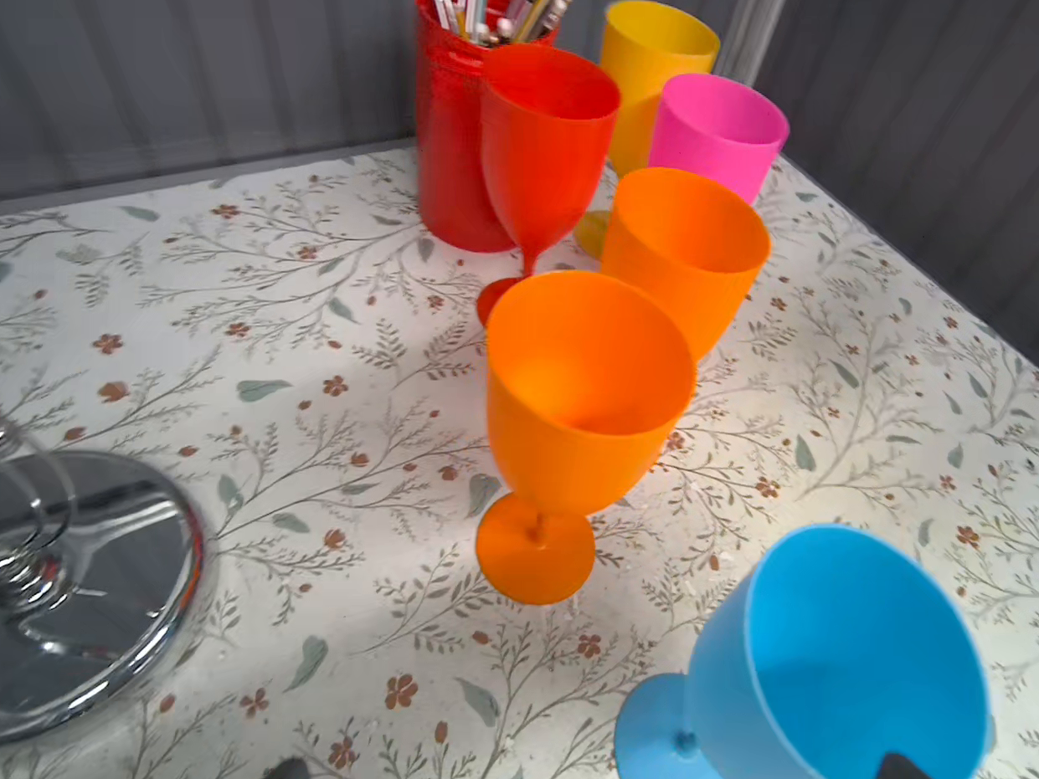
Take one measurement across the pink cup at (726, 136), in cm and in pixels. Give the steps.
Physical size ≈ 7.8 cm
Edge pixels: (658, 110), (777, 155)
Size in the image = √((777 - 658)² + (155 - 110)²) = 127 px
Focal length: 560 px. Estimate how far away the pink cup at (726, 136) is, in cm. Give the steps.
Depth = focal length · physical size / size in the image = 560 · 7.8 / 127 = 34.4 cm
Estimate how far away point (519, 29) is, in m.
0.420
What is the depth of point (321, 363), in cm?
39.5
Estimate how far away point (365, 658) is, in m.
0.300
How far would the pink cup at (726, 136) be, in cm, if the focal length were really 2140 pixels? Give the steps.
Depth = focal length · physical size / size in the image = 2140 · 7.8 / 127 = 131.4 cm
